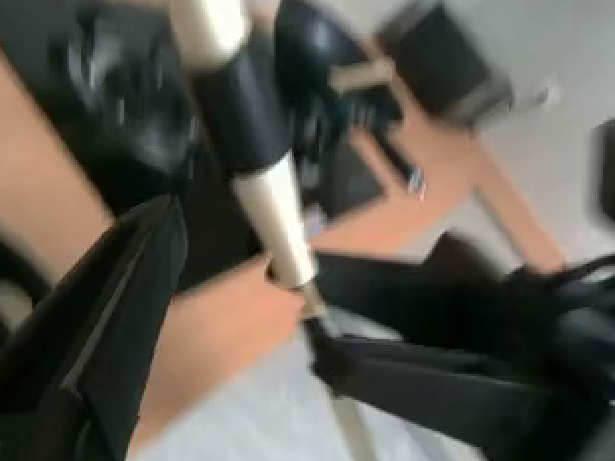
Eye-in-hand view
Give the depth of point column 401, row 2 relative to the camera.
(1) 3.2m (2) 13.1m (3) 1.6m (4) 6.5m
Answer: (3)
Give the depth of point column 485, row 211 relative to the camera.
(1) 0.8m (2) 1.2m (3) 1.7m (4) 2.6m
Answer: (3)
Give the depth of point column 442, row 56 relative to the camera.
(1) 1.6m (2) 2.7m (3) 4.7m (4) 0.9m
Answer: (1)
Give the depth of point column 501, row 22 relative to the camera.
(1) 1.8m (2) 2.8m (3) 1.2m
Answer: (1)
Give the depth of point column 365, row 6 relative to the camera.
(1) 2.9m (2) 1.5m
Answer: (2)
